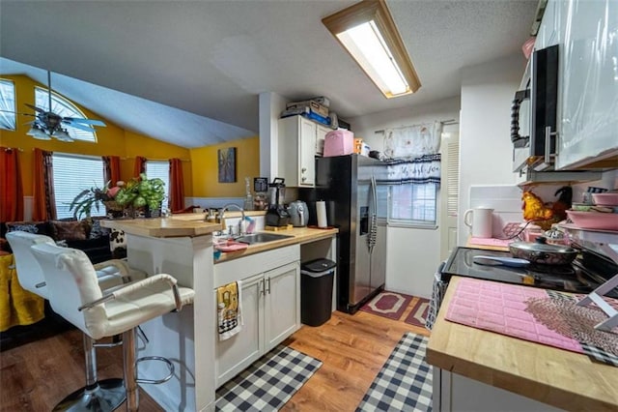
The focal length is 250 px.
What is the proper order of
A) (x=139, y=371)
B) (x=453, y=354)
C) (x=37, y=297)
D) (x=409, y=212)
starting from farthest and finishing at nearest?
(x=409, y=212) > (x=37, y=297) > (x=139, y=371) > (x=453, y=354)

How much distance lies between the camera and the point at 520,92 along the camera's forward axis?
120 cm

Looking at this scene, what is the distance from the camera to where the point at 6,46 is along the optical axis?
178 centimetres

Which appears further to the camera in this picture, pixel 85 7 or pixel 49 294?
pixel 85 7

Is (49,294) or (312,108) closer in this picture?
(49,294)

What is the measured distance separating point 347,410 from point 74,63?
311cm

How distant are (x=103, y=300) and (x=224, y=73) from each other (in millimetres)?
1958

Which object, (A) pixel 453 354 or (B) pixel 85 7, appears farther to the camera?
(B) pixel 85 7

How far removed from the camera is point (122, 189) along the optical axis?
1685 millimetres

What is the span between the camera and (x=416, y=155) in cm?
292

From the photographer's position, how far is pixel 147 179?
1.69 meters

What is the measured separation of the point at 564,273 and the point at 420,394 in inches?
41.1

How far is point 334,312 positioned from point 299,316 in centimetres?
57

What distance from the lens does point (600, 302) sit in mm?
646

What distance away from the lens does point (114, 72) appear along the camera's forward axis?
216 centimetres

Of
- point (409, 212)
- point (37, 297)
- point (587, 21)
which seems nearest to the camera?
point (587, 21)

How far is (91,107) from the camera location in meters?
5.77

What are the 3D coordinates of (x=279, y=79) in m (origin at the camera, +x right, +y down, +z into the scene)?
(-0.27, -1.15, 2.32)

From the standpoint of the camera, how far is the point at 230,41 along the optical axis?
174 cm

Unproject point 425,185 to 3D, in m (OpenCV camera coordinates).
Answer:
(1.33, -0.24, 2.91)

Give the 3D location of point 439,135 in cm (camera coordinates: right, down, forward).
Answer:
(144, -77, 279)

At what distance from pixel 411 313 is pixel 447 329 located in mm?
2222

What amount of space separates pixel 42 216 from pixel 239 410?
588cm
